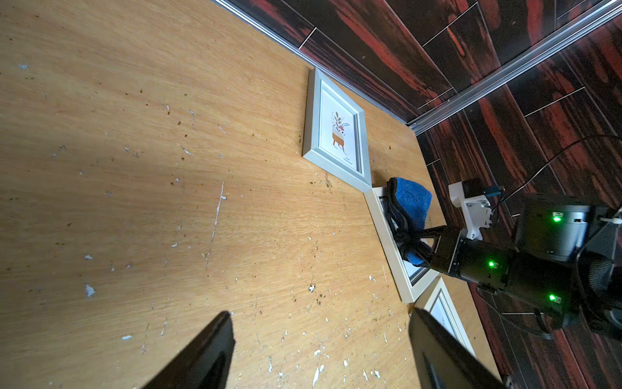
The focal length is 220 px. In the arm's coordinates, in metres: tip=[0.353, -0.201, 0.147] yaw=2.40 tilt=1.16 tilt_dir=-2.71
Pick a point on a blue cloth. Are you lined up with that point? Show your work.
Blue cloth: pixel (413, 196)
Spot straight below the gripper: (208, 326)
Error right in the image ≈ 0.314 m
Error up in the image ≈ 0.210 m
Image right, in the arm's axes = (cos(yaw), sin(yaw)) = (cos(2.40), sin(2.40)) = (-0.737, 0.675)
Image up, in the arm's axes = (-sin(yaw), cos(yaw)) = (-0.675, -0.737)
Move = error right × image right + error up × image up = 0.314 × (-0.737, 0.675) + 0.210 × (-0.675, -0.737) = (-0.373, 0.057) m
Target = tip + move = (0.353, -0.201) + (-0.373, 0.057) = (-0.020, -0.144) m
Distance to move = √((-0.373)² + 0.057²) = 0.377 m
Lined up (within 0.02 m)? 0.377 ≥ 0.02, so no
